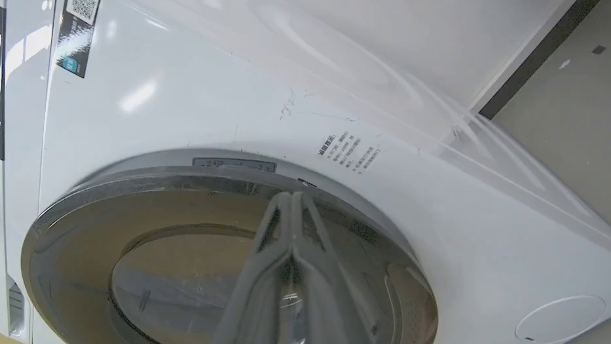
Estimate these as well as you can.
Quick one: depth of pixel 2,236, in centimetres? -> Roughly 36.1 cm from the viewpoint.
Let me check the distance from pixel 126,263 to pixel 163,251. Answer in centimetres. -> Somewhere around 5.4 cm.
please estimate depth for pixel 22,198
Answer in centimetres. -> 32.3 cm or so.
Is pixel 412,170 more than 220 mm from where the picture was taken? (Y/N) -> Y
